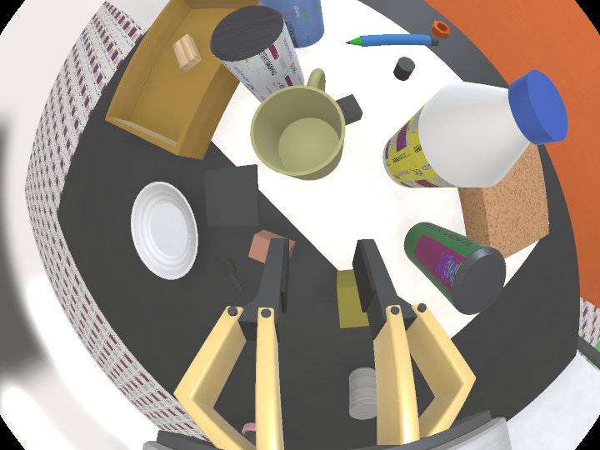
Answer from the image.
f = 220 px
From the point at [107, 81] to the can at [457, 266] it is 2589 millimetres.
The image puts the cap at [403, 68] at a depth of 190 millimetres.
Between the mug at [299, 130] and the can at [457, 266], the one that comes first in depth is the can.
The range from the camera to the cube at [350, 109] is 212 millimetres.
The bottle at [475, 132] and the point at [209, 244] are 311 millimetres apart.
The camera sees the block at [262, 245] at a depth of 243 millimetres.
